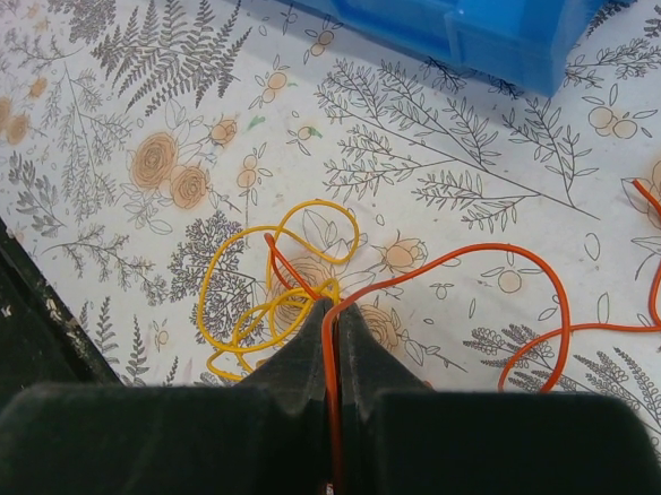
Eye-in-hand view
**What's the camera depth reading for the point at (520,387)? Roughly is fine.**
7 inches.

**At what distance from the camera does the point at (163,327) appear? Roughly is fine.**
The camera is 10 inches from the point at (163,327).

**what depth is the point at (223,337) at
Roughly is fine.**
Somewhere near 9 inches.

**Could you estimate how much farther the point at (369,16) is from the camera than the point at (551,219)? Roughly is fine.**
That's about 1 inch.

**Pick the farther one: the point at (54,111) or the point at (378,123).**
Probably the point at (54,111).

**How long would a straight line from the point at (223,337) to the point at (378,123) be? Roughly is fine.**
That's roughly 5 inches.

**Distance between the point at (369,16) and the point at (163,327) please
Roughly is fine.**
8 inches

